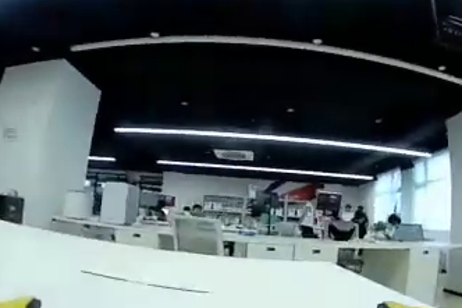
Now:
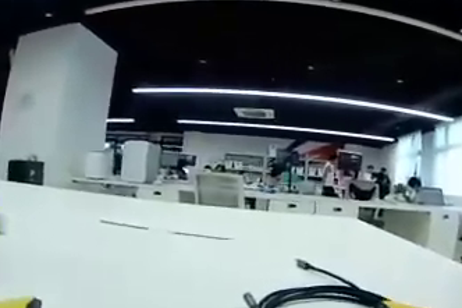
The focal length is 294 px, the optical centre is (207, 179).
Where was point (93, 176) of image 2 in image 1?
[73, 215]
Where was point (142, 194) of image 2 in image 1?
[121, 236]
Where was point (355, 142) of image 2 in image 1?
[334, 182]
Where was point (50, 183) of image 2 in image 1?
[30, 221]
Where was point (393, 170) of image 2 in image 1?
[372, 208]
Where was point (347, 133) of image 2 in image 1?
[326, 173]
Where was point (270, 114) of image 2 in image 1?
[249, 156]
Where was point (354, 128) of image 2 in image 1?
[333, 168]
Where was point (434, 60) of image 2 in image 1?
[413, 98]
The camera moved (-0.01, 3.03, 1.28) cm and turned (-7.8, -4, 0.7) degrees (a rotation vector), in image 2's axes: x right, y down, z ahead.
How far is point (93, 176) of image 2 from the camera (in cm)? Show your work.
In image 1: (73, 215)
Lens distortion: too large to triangulate
Depth ≈ 294.6 cm
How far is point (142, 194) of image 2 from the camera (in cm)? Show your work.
In image 1: (121, 236)
Lens distortion: small
With the camera's turn undone = (121, 236) rotated by (7.8, 4, -0.7) degrees = (145, 196)
Parallax in x = 145 − 142 = 3 px, too small to triangulate
Depth ≈ 262.0 cm
